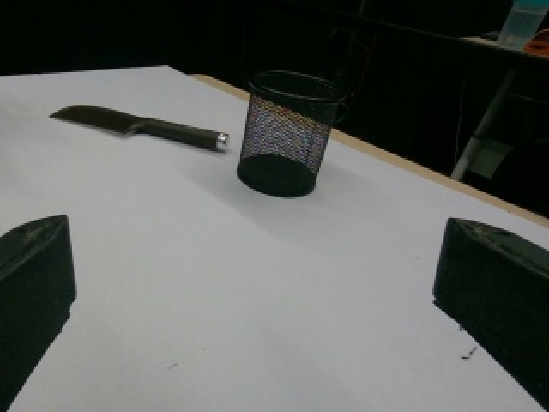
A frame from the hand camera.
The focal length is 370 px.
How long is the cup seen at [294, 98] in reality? 12.5 cm
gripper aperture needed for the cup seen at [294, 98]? 7.6 cm
